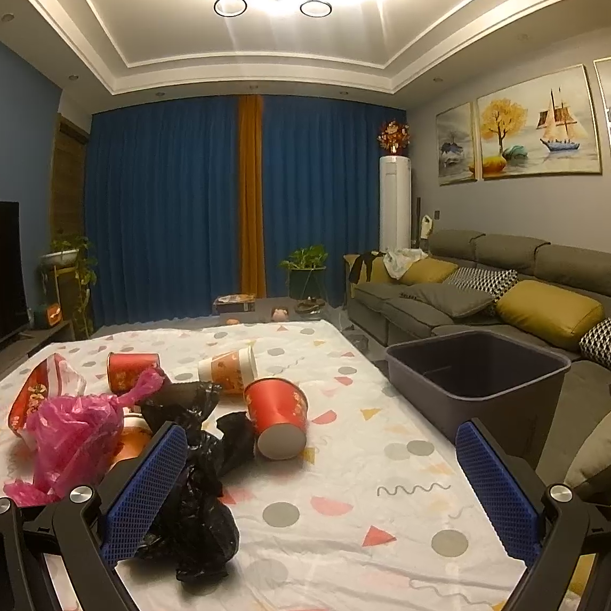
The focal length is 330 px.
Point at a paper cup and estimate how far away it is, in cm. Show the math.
Pixel: (233, 371)
Endpoints: (222, 354), (235, 394)
Size in pixels = sqrt((235 - 222)^2 + (394 - 354)^2) = 42 px
Actual size: about 5.8 cm
Distance = focal length * actual size / size in pixels = 330 * 5.8 / 42 = 45.6 cm
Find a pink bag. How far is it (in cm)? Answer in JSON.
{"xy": [73, 434], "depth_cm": 20.5}
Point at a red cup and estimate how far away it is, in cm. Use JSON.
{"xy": [277, 405], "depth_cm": 34.1}
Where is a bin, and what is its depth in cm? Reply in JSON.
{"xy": [487, 376], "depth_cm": 53.3}
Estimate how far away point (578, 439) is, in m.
0.63
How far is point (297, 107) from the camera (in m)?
2.95
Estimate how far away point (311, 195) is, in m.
3.25
